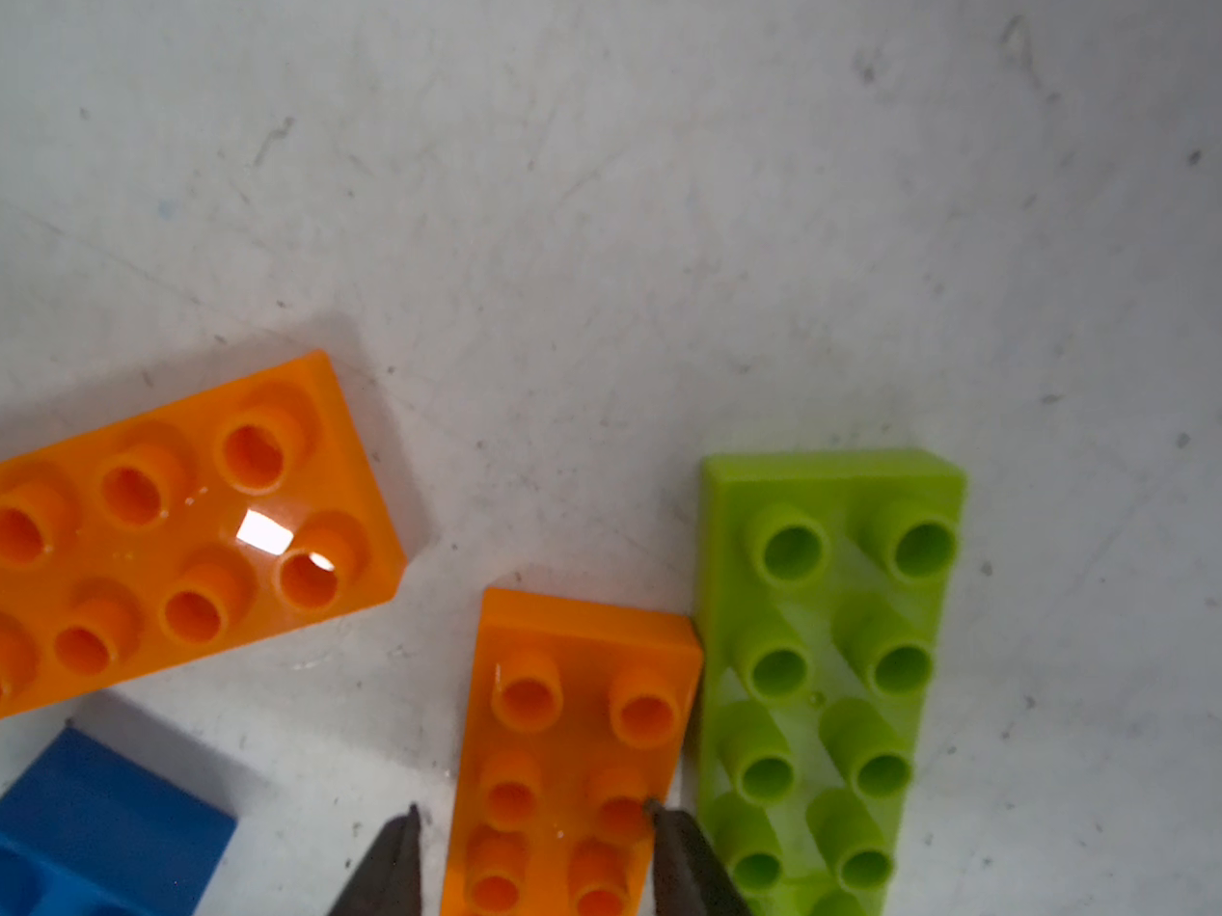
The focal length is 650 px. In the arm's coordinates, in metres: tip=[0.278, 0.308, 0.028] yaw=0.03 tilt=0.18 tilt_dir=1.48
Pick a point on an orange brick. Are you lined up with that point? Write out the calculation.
Orange brick: pixel (566, 895)
Going straight down, the gripper lands at: (547, 837)
Error right in the image ≈ 0.003 m
Error up in the image ≈ -0.010 m
Image right, in the arm's axes = (cos(yaw), sin(yaw)) = (cos(0.03), sin(0.03)) = (1.000, 0.030)
Image up, in the arm's axes = (-sin(yaw), cos(yaw)) = (-0.030, 1.000)
Move = error right × image right + error up × image up = 0.003 × (1.000, 0.030) + (-0.010) × (-0.030, 1.000) = (0.003, -0.010) m
New position = tip + move = (0.278, 0.308) + (0.003, -0.010) = (0.281, 0.298) m
Length of the move = √(0.003² + (-0.010)²) = 0.010 m
Lined up (within 0.02 m)? 0.010 < 0.02, so yes
